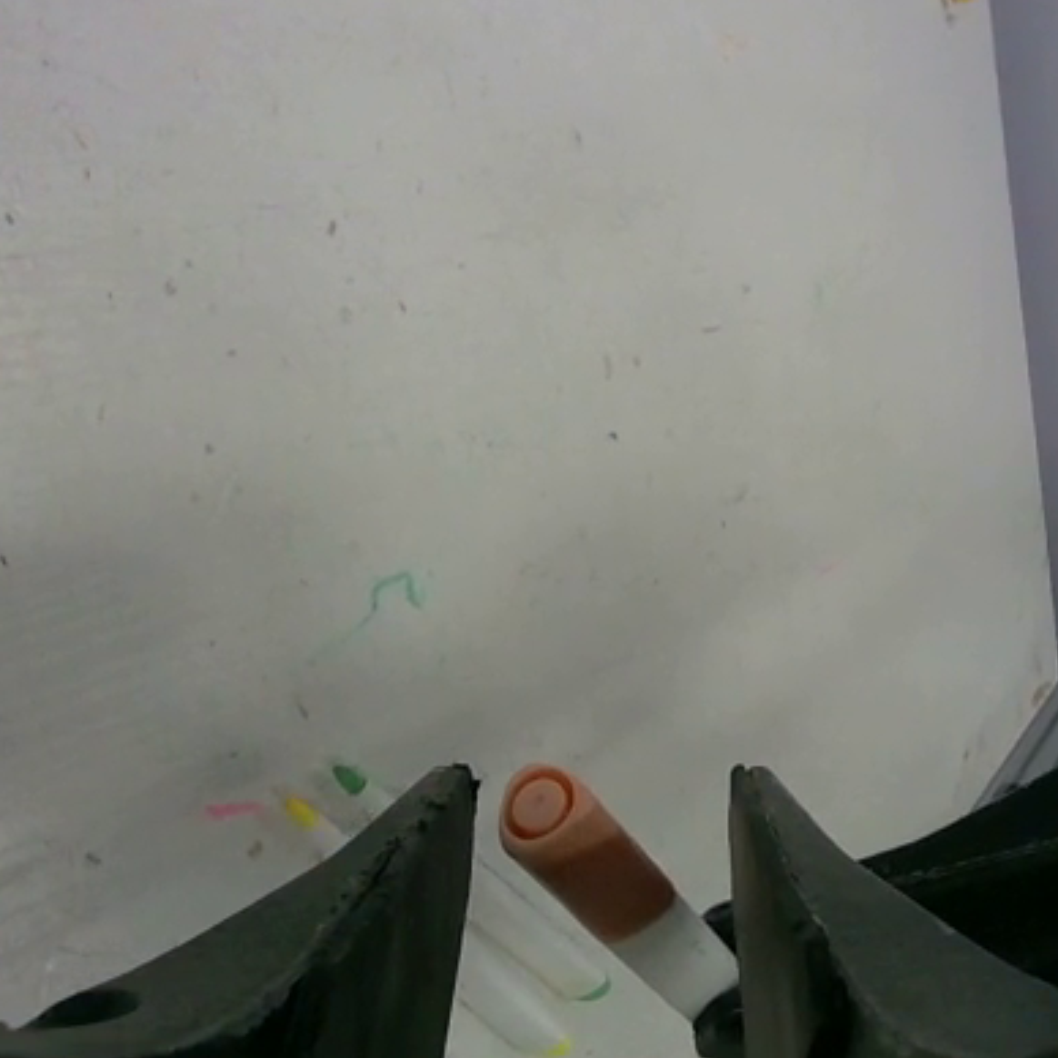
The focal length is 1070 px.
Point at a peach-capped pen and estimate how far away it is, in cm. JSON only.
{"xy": [563, 835], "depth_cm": 12.8}
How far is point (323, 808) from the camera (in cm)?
22.6
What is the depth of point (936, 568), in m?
0.54
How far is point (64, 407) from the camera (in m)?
0.18
